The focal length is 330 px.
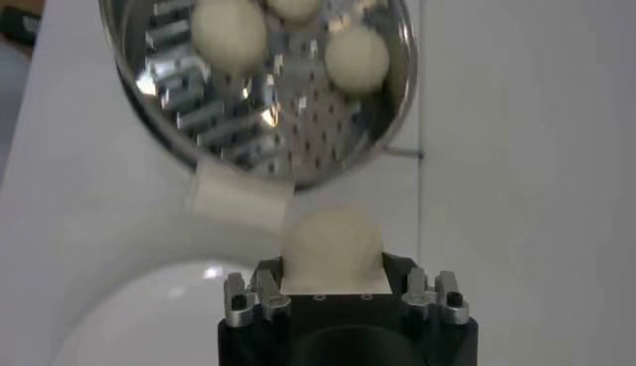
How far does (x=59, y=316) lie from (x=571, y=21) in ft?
2.34

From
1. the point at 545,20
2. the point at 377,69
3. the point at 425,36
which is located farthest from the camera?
the point at 425,36

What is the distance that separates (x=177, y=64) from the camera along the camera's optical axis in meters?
0.33

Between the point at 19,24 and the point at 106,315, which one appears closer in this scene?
the point at 106,315

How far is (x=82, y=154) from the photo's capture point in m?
0.41

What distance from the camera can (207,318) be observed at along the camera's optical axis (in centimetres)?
43.3

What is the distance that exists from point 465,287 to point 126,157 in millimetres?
513

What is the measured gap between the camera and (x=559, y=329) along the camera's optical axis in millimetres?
367

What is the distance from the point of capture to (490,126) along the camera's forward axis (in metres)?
0.49

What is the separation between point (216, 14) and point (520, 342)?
512 millimetres

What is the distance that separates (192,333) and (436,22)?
0.68 meters

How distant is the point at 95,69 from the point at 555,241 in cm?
61.9

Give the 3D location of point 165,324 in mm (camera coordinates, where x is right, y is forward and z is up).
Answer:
(-197, 413, -172)

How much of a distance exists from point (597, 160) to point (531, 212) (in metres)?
0.09

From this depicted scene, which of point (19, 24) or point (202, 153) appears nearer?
point (202, 153)

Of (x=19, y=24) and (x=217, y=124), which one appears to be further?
(x=19, y=24)

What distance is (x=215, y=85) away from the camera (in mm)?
339

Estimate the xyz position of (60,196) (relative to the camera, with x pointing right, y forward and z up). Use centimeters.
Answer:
(-31.8, 39.6, -0.9)

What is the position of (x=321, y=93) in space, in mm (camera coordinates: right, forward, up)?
(1, 387, 112)

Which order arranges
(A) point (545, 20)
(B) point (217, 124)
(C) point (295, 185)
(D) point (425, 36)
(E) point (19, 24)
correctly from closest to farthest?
(C) point (295, 185)
(B) point (217, 124)
(A) point (545, 20)
(D) point (425, 36)
(E) point (19, 24)

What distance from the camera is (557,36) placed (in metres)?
0.41

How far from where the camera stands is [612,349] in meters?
0.32

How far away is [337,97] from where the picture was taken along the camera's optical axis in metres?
0.39
